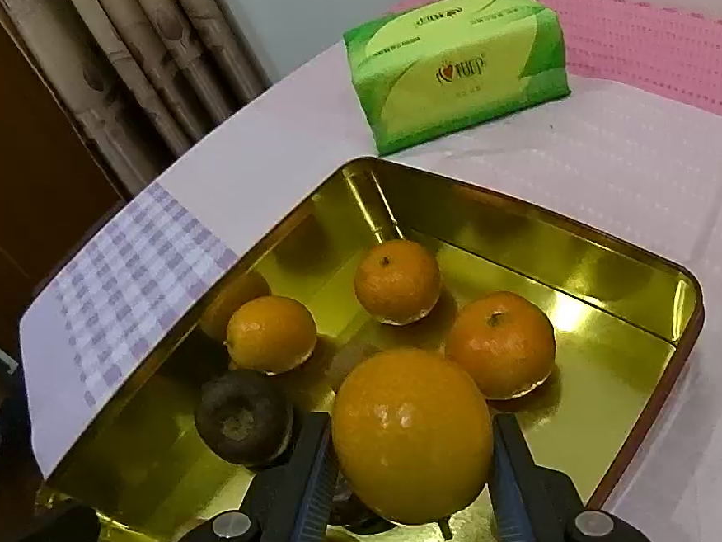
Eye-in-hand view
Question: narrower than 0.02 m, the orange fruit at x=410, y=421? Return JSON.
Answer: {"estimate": false}

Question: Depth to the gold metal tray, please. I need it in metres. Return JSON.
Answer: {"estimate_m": 0.188}

